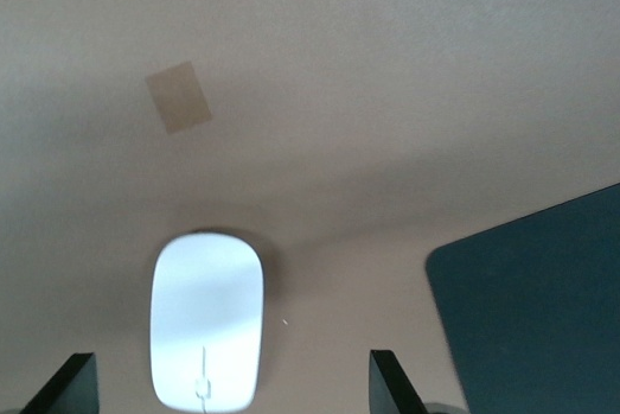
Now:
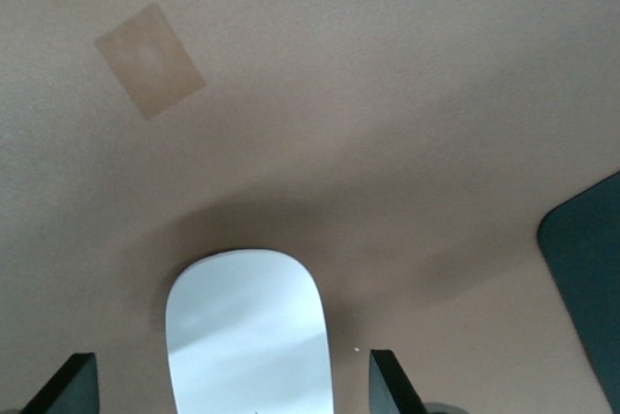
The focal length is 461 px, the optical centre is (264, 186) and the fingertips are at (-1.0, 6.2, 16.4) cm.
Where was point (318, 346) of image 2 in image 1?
[255, 310]
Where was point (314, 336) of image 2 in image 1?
[254, 303]
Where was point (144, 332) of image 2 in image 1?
[137, 278]
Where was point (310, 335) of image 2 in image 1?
[251, 300]
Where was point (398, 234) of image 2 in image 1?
[326, 243]
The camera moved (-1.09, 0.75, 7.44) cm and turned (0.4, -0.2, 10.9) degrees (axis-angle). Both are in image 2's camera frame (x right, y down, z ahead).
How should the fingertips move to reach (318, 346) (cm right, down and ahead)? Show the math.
In image 1: (255, 310)
Lens distortion: small
With the camera's turn undone = (255, 310) rotated by (-0.4, 0.2, -10.9) degrees = (281, 313)
Disparity in x = 281 − 318 = -37 px
Pixels from centre = 281 − 264 = 17 px
Depth = (focal length × move right − pixels from centre × move ahead) ÷ disparity = (461 × (-1.09) − 17 × 7.44) ÷ (-37) = (-502.49 − 126.48) ÷ (-37) = -628.97 ÷ (-37) = 17.0 cm
Right of the camera = (x − centre x) × depth ÷ focal length = (318 − 264) × 17.0 ÷ 461 = 2.0 cm
Down from the camera = (y − centre y) × depth ÷ focal length = (346 − 186) × 17.0 ÷ 461 = 5.9 cm
Offset = (right, down, depth) − fingertips = (2.0, 5.9, 17.0) − (-1.0, 6.2, 16.4) = (3.0, -0.3, 0.6) cm
Between the fingers? maybe
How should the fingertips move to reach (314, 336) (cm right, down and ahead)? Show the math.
In image 1: (254, 303)
Lens distortion: small
With the camera's turn undone = (254, 303) rotated by (-0.4, 0.2, -10.9) degrees = (278, 306)
Disparity in x = 278 − 314 = -36 px
Pixels from centre = 278 − 264 = 14 px
Depth = (focal length × move right − pixels from centre × move ahead) ÷ disparity = (461 × (-1.09) − 14 × 7.44) ÷ (-36) = (-502.49 − 104.16) ÷ (-36) = -606.65 ÷ (-36) = 16.9 cm
Right of the camera = (x − centre x) × depth ÷ focal length = (314 − 264) × 16.9 ÷ 461 = 1.8 cm
Down from the camera = (y − centre y) × depth ÷ focal length = (336 − 186) × 16.9 ÷ 461 = 5.5 cm
Offset = (right, down, depth) − fingertips = (1.8, 5.5, 16.9) − (-1.0, 6.2, 16.4) = (2.8, -0.7, 0.5) cm
Between the fingers? maybe
